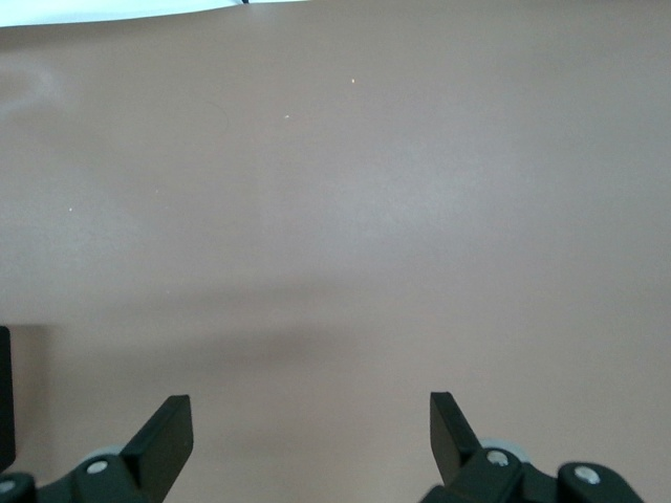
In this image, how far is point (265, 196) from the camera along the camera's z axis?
61.6cm

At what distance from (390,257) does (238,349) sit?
0.274 m

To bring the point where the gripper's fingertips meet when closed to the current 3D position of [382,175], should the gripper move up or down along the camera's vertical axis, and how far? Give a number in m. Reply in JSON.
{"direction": "up", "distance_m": 0.176}

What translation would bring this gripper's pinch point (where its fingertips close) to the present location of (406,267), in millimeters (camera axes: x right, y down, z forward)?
(114, -38, 451)

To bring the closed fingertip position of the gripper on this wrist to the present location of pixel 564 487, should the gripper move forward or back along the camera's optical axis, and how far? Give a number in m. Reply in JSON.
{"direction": "back", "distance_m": 0.069}

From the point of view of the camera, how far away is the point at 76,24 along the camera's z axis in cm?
61.3

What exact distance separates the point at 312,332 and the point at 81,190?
0.422 meters

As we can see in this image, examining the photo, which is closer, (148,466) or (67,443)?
(148,466)

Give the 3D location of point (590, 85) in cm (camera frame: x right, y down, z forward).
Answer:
(37.4, -24.9, 59.5)

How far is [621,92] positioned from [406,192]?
34.8 centimetres

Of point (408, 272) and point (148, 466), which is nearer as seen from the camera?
point (148, 466)

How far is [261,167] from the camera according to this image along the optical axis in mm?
615

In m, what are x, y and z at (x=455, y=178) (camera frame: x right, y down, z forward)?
(0.176, -0.112, 0.608)

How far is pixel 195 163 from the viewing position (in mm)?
617

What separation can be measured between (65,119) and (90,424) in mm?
480

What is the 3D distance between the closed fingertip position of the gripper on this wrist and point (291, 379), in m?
0.486

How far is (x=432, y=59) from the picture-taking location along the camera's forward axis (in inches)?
23.64

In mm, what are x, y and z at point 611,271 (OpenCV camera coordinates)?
(413, 28, 607)

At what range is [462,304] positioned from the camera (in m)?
0.615

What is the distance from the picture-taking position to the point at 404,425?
2.050 feet

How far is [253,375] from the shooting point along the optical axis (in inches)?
24.72

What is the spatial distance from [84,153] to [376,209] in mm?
459

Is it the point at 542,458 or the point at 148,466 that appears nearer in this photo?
the point at 148,466

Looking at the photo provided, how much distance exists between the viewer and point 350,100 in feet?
1.990

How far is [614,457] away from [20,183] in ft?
3.323
